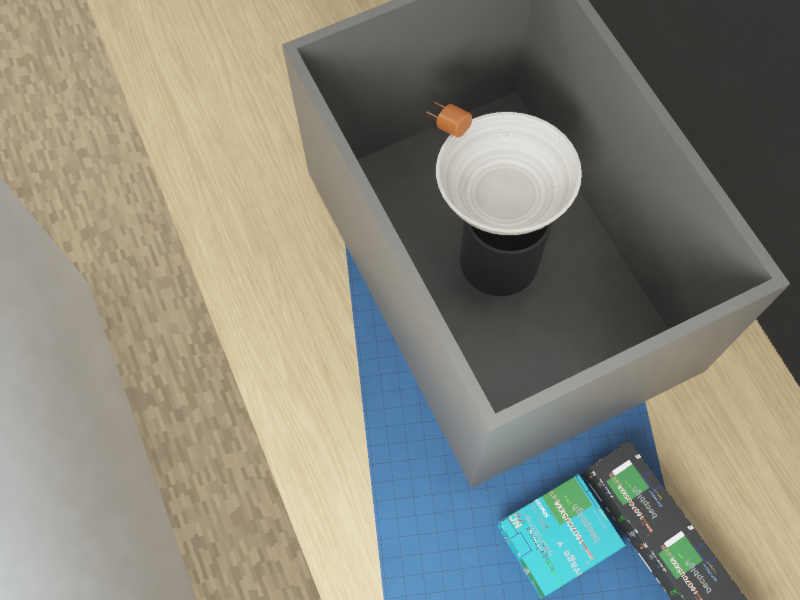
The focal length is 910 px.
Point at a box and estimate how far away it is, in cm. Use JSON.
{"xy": [560, 535], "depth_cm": 81.4}
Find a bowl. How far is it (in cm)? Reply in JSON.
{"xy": [509, 173], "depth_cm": 86.5}
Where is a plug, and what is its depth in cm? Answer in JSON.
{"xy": [452, 119], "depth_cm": 82.5}
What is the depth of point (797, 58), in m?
1.11
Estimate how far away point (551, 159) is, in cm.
85.2
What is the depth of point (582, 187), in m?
0.97
